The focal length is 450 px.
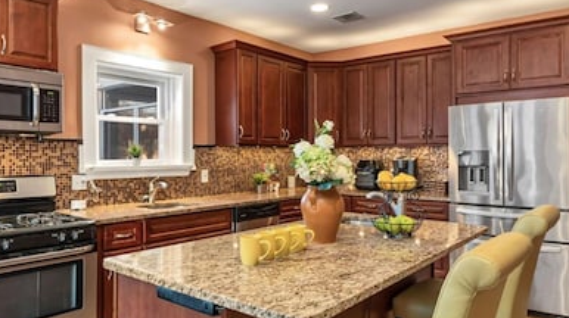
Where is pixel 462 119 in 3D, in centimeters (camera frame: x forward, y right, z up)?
(400, 156, 35)

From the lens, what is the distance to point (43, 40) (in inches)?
114

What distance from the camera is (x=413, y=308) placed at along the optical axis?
2099 millimetres

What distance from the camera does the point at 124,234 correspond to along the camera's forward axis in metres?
2.96

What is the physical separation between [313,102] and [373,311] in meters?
3.47

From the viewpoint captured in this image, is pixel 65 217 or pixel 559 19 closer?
pixel 65 217

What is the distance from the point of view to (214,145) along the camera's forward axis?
447cm

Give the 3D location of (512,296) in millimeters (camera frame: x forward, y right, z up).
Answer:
(1866, 922, -558)

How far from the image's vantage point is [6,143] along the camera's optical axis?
2.96 m

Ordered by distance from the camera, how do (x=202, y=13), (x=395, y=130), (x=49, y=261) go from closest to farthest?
(x=49, y=261) → (x=202, y=13) → (x=395, y=130)

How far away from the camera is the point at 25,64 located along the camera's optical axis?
2804mm

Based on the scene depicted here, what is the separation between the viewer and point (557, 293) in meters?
3.57

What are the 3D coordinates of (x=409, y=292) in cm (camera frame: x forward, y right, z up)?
(219, 60, -64)

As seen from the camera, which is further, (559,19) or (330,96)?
(330,96)

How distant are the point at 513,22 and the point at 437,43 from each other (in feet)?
2.66

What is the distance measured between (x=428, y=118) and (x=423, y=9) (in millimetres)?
1141

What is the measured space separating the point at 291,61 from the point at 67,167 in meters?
2.67

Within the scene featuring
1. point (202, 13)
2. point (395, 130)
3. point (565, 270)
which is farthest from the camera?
point (395, 130)

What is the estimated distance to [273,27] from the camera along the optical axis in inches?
187

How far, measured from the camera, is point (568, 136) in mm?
3503

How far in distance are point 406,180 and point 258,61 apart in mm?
2697

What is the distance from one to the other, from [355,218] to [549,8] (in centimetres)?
300

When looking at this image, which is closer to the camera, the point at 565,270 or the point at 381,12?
the point at 565,270
